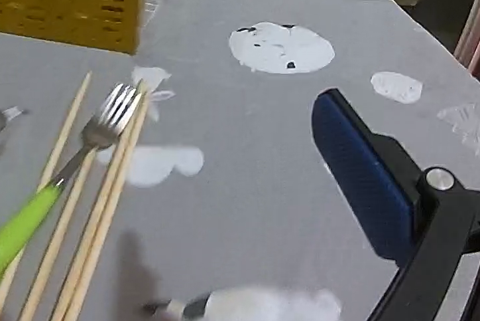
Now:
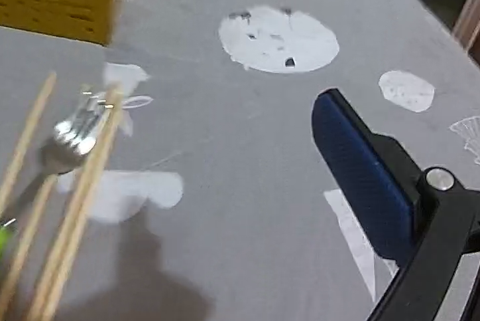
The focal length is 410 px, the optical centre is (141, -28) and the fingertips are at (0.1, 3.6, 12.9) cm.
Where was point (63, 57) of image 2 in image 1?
[95, 63]
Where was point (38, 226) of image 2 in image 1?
[83, 187]
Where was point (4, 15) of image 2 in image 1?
[43, 29]
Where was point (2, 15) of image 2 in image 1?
[40, 29]
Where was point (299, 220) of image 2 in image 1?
[306, 188]
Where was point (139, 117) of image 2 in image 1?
[163, 107]
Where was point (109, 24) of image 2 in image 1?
[135, 36]
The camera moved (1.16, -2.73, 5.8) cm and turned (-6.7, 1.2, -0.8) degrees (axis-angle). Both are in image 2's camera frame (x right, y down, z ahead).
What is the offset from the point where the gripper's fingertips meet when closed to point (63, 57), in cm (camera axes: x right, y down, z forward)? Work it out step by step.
In image 1: (95, 63)
Lens distortion: small
Without the rotation = (95, 63) rotated by (6.7, -1.2, 0.8) degrees = (86, 13)
Parallax in y = 13 − 57 = -44 px
Pixels from centre = 13 − (-28) = 41 px
Depth = (focal length × move down − pixels from centre × move ahead) ÷ parallax = (410 × (-2.73) − 41 × 5.8) ÷ (-44) = (-1119.3 − 237.8) ÷ (-44) = -1357.1 ÷ (-44) = 30.8 cm
Right of the camera ≈ -6.1 cm
Down from the camera ≈ 6.6 cm
From the fingertips = (right, down, depth) − fingertips = (-6.1, 6.6, 30.8) − (0.1, 3.6, 12.9) = (-6.2, 3.0, 17.9) cm
Between the fingers? no
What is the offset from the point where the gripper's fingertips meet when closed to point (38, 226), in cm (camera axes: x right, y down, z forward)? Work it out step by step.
In image 1: (83, 187)
Lens distortion: too large to triangulate
Depth by eye ≈ 18.2 cm
Right of the camera ≈ -5.4 cm
Down from the camera ≈ 13.4 cm
From the fingertips = (right, down, depth) − fingertips = (-5.4, 13.4, 18.2) − (0.1, 3.6, 12.9) = (-5.5, 9.8, 5.3) cm
Between the fingers? no
